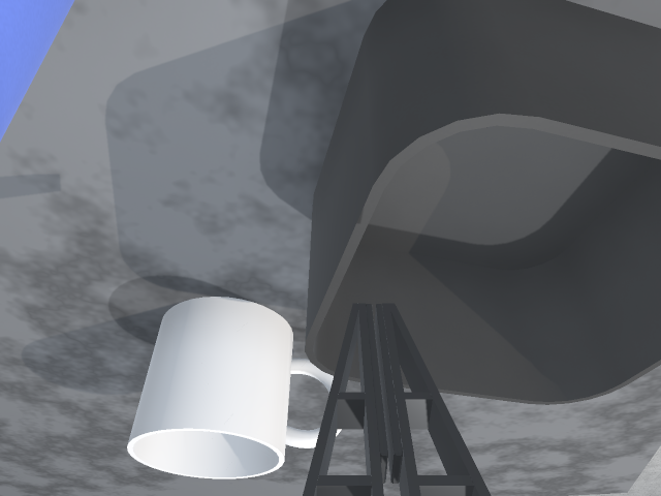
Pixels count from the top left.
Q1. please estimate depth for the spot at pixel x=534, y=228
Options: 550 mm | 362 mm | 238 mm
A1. 238 mm

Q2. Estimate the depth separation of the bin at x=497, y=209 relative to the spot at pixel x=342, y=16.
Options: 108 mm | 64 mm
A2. 64 mm

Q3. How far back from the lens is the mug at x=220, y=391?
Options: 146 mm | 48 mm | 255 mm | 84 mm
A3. 255 mm

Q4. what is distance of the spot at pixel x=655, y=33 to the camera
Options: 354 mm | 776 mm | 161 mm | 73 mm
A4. 161 mm

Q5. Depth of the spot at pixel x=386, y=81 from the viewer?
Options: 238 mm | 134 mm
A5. 134 mm

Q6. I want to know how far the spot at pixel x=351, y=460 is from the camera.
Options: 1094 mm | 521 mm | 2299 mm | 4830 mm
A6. 521 mm

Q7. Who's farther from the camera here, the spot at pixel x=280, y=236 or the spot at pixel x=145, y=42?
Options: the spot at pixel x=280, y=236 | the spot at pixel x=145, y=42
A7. the spot at pixel x=280, y=236

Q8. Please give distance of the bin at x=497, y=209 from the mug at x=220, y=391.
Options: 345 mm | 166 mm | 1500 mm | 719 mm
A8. 166 mm

